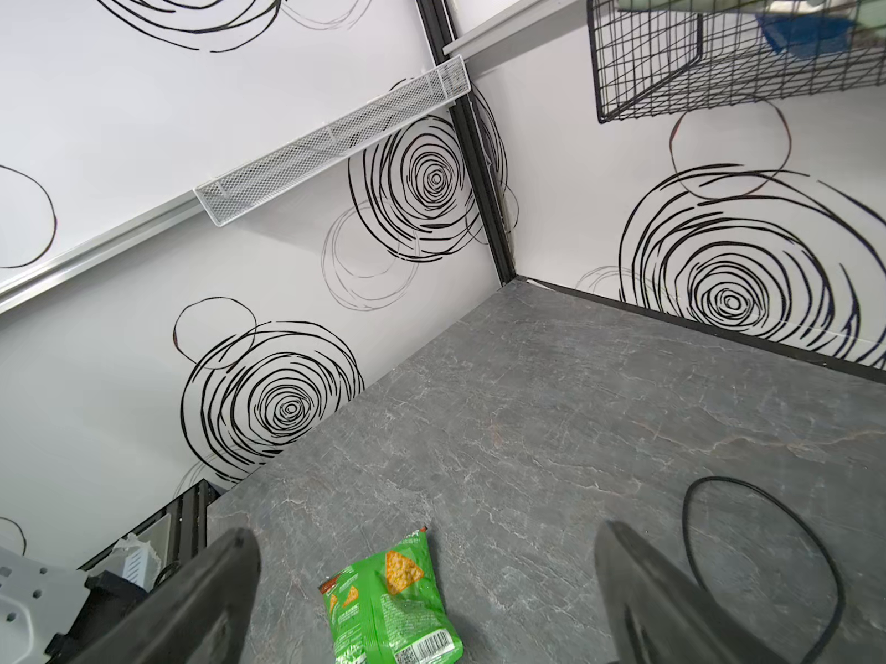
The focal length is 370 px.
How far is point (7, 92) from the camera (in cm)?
44.0
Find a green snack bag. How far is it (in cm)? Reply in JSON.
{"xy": [391, 626], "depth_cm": 32.0}
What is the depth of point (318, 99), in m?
0.601
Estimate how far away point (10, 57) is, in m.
0.435
